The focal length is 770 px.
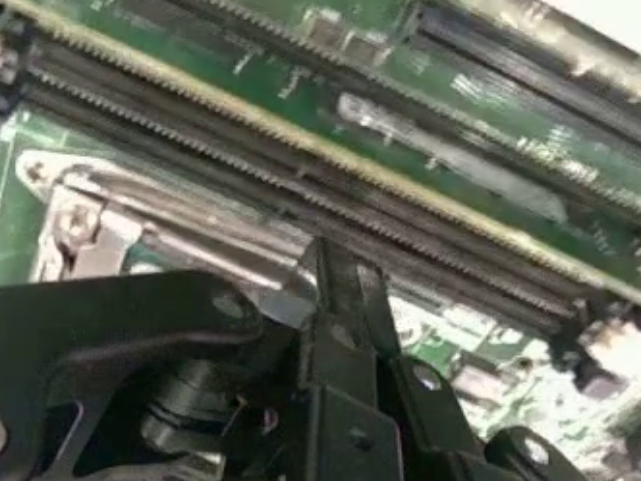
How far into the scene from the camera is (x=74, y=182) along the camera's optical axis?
6.85 inches

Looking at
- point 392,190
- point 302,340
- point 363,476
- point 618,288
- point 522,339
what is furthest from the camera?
point 522,339

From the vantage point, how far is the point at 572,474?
0.390ft

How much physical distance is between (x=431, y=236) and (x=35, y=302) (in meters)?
0.101

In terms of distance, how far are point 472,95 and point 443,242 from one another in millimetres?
33

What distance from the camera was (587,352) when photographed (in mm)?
175

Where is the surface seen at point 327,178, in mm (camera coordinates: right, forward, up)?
(1, 168, 13)

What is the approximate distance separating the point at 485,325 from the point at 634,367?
0.036 m

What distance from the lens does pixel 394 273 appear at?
182 mm

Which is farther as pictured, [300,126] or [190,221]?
[190,221]

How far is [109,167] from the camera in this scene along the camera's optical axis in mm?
173

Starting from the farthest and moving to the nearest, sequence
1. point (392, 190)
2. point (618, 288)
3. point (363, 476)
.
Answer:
point (392, 190)
point (618, 288)
point (363, 476)

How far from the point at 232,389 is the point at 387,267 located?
0.075 metres

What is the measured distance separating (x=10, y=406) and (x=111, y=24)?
0.243 ft

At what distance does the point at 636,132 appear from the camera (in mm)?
150

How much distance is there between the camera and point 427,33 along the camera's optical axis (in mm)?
143

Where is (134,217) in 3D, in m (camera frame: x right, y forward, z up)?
(-0.043, 0.176, 0.005)

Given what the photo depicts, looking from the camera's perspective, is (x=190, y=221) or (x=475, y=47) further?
(x=190, y=221)

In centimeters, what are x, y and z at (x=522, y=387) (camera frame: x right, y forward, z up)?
(5.3, 19.9, -3.8)

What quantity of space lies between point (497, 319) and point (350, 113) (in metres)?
0.070

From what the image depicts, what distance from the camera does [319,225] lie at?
0.571ft

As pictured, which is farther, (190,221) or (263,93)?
(190,221)

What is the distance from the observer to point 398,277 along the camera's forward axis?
0.183 m
